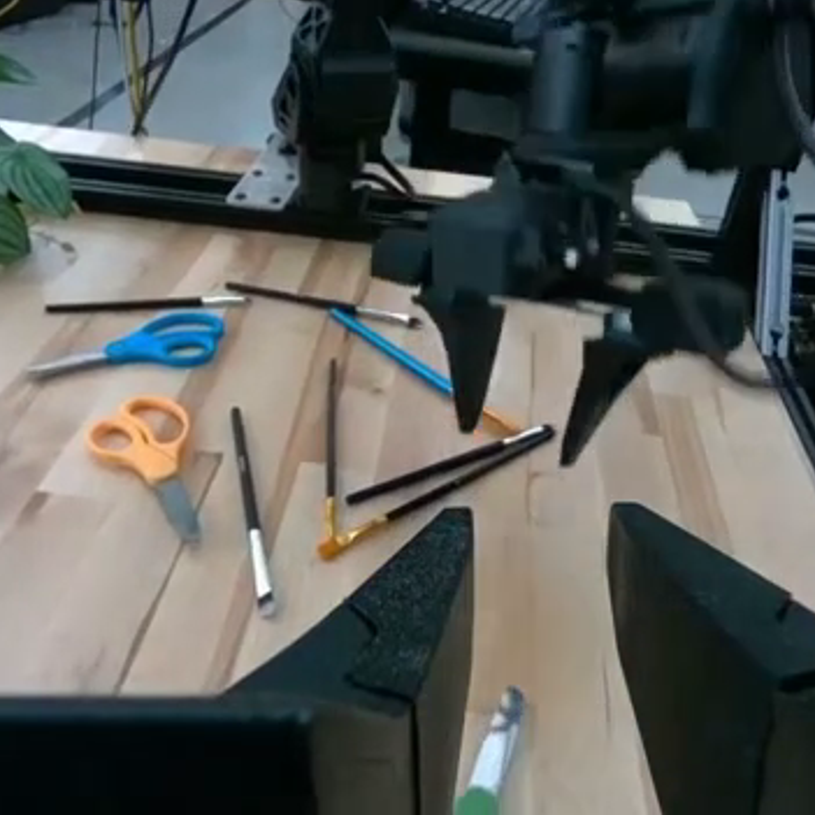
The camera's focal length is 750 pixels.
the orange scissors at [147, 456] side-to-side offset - left 7.5 inches
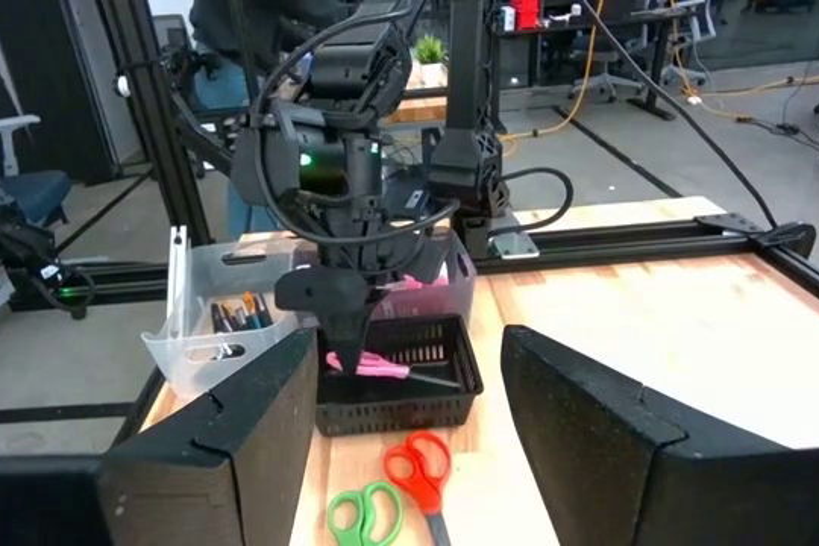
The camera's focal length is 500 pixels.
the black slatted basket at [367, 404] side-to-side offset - left 0.6 inches
